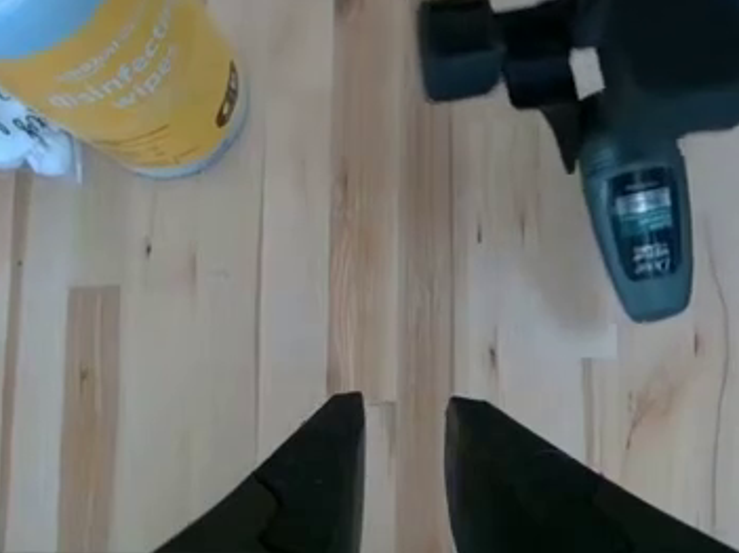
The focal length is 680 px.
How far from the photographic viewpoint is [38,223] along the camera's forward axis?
18.06 inches

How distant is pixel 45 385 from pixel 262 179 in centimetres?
20.0

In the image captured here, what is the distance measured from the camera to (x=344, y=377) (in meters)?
0.43

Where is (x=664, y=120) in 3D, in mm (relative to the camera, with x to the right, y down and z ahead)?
(109, -58, 260)

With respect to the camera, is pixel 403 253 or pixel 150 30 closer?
pixel 150 30

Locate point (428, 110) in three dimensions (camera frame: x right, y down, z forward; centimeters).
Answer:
(3.7, -10.6, 44.3)

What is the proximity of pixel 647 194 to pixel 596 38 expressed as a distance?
0.08 m

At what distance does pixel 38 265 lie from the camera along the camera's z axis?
1.494 feet

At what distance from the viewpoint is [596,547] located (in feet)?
0.20

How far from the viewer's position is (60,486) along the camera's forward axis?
1.429 feet

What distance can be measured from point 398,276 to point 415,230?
0.102 ft

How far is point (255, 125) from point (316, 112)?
0.136ft

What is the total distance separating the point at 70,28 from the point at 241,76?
17.4cm

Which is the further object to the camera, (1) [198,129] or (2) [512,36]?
(1) [198,129]

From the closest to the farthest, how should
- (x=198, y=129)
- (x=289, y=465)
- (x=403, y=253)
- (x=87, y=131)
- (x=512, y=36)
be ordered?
(x=289, y=465), (x=512, y=36), (x=87, y=131), (x=198, y=129), (x=403, y=253)

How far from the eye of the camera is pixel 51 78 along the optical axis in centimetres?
29.2

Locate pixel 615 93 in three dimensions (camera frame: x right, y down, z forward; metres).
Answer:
(0.095, -0.071, 0.270)

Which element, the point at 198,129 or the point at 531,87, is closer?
the point at 531,87

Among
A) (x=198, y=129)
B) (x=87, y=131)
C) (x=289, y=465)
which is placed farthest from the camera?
(x=198, y=129)

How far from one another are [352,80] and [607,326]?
0.732 ft

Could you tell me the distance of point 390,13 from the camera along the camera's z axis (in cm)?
45.3

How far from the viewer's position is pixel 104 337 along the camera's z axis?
1.460 feet

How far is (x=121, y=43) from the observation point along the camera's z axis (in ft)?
0.97
